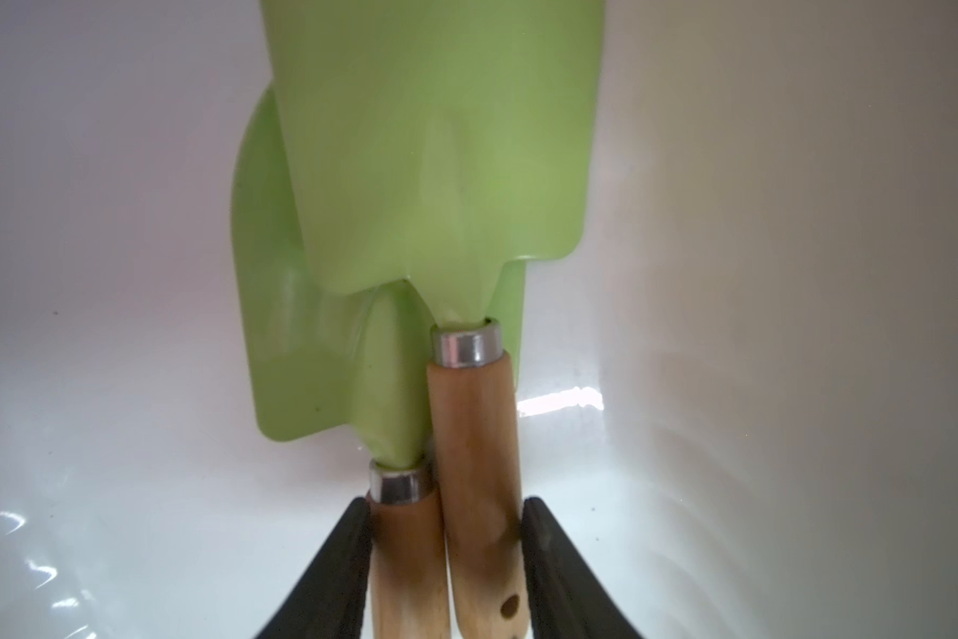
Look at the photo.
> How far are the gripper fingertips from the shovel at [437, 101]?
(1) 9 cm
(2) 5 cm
(1) 9 cm
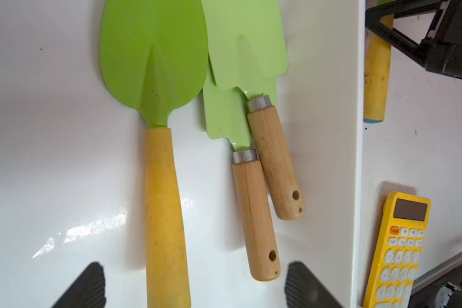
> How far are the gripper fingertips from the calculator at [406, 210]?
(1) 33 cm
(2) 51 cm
(1) 33 cm
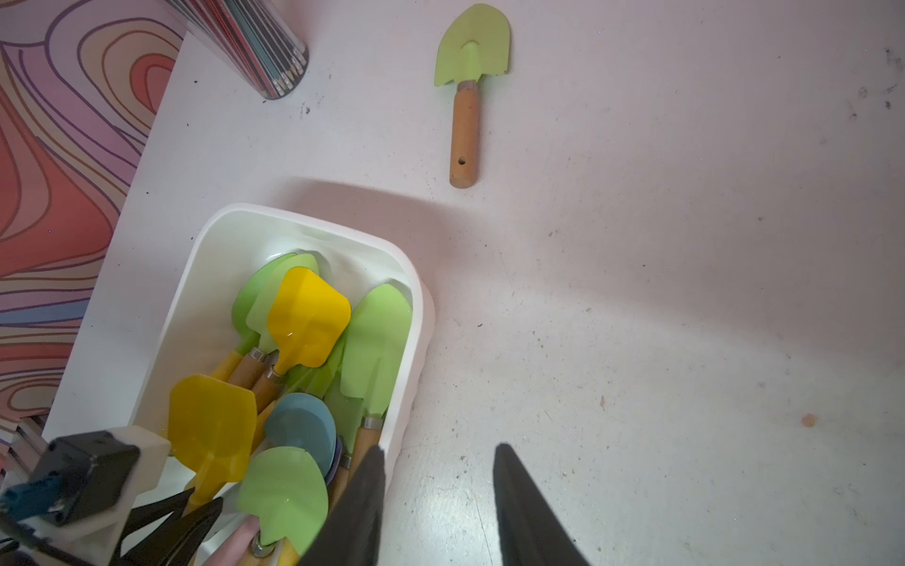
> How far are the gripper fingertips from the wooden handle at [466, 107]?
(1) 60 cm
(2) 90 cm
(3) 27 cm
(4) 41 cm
(3) 27 cm
